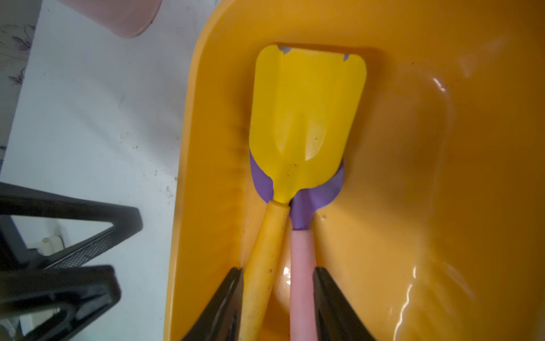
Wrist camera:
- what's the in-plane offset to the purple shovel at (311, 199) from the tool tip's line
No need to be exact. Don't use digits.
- One inch right / zero inches up
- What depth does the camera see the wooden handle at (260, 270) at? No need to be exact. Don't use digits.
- Five inches
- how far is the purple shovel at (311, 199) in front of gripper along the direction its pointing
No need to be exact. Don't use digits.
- Two inches
